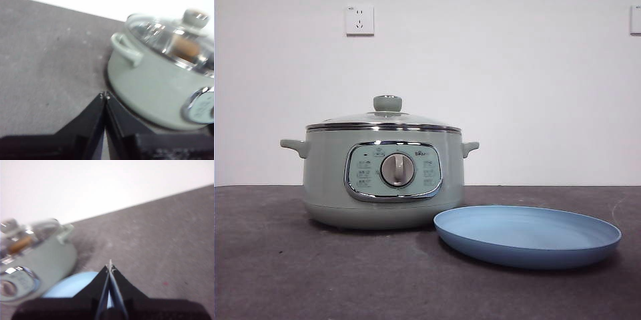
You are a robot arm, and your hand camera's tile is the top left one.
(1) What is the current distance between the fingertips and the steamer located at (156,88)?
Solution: 198 millimeters.
